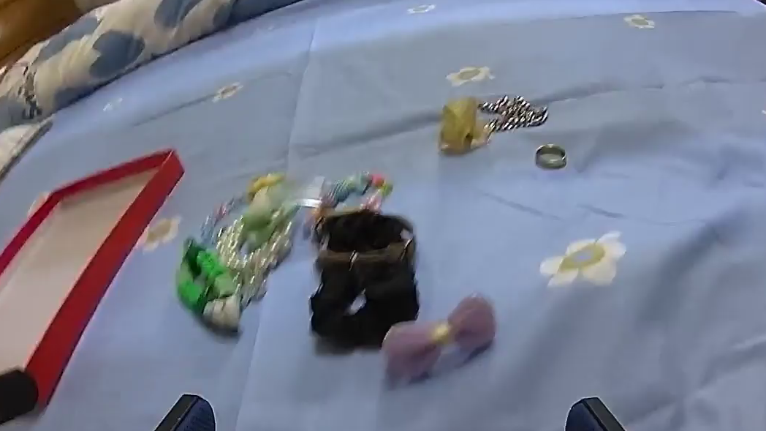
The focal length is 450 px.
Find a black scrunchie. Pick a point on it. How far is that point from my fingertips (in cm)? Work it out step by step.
Where the fingertips would meet: pixel (390, 397), depth ~ 12.9 cm
Black scrunchie: pixel (368, 250), depth ~ 24.7 cm
Forward = object depth - fingertip depth = 24.7 - 12.9 = 11.8 cm
Right of the fingertips ~ -1.1 cm
Down from the fingertips ~ -4.9 cm
Distance = sqrt(forward**2 + right**2 + down**2) = sqrt(11.8**2 + (-1.1)**2 + (-4.9)**2) = 12.8 cm
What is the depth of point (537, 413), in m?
0.167
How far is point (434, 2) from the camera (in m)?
0.662
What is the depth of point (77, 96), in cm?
82.5
